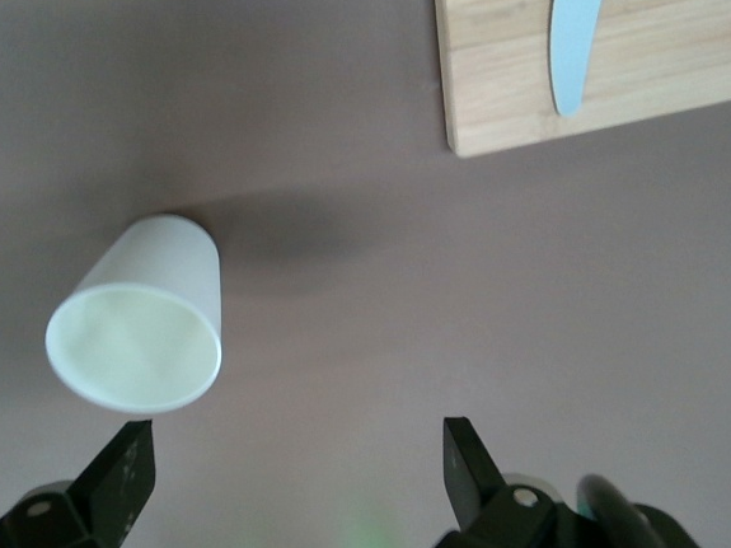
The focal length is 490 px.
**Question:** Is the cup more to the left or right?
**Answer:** Left

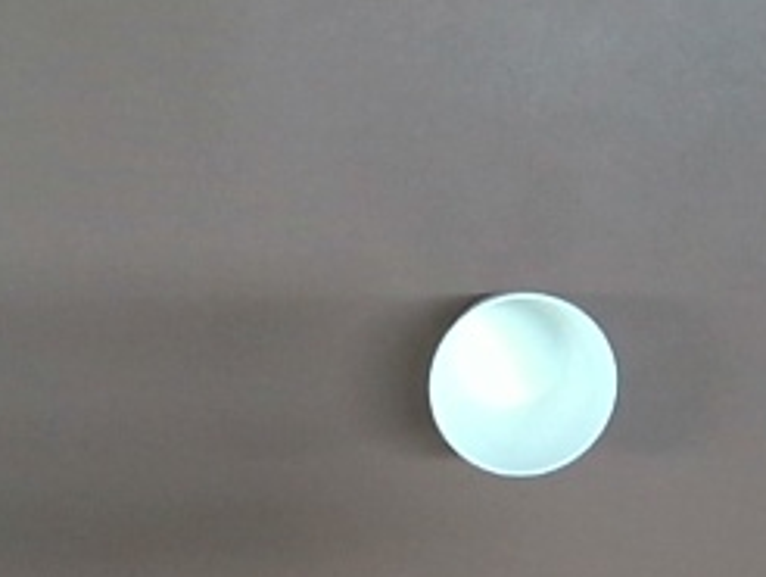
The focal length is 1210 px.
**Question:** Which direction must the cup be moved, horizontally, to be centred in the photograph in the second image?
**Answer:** Left

